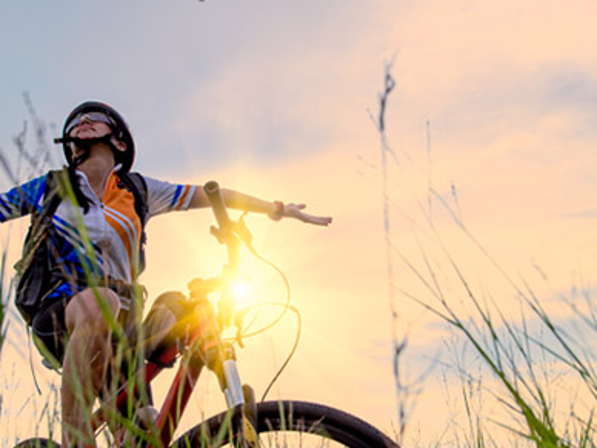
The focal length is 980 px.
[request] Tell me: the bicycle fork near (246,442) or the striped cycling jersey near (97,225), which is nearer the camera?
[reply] The bicycle fork.
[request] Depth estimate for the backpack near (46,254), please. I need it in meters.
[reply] Roughly 3.177 meters.
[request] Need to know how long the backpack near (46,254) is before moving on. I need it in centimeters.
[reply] Roughly 55.5 centimeters.
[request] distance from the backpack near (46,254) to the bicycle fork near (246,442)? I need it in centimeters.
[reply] Roughly 105.0 centimeters.
